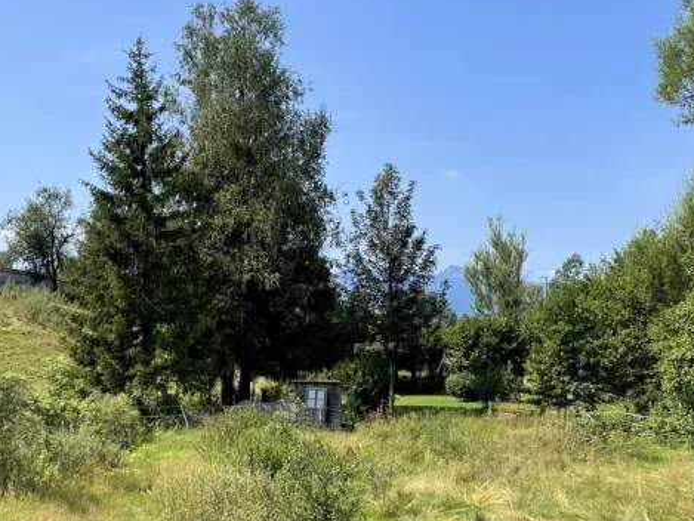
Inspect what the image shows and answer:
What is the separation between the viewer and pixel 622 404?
68.1 feet

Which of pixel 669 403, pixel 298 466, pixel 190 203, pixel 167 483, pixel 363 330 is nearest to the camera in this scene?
pixel 298 466

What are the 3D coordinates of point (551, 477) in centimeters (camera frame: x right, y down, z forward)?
(327, 347, 1143)

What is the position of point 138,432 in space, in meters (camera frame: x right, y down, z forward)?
(-4.52, 3.74, 15.55)

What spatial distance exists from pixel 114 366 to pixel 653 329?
1489cm

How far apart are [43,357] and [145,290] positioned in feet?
14.9

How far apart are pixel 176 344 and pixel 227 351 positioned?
3.62m

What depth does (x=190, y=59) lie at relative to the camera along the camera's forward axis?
25.0 metres

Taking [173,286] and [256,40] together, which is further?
[256,40]

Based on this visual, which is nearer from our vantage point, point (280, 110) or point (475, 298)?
point (280, 110)

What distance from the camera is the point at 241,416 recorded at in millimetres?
14418

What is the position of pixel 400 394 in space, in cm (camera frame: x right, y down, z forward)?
(300, 755, 4039)

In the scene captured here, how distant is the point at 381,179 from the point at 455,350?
11.1m

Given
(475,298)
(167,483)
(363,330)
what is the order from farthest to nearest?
(475,298) > (363,330) > (167,483)

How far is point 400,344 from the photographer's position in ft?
83.7

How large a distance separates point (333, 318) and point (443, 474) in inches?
552

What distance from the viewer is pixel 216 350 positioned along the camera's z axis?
21317mm

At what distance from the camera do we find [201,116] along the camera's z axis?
23.6 m

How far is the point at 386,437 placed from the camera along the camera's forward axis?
51.8ft

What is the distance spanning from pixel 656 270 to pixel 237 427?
18260 mm

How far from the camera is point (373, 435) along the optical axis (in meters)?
15.9

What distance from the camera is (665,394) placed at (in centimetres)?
1776

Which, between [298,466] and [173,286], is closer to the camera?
[298,466]
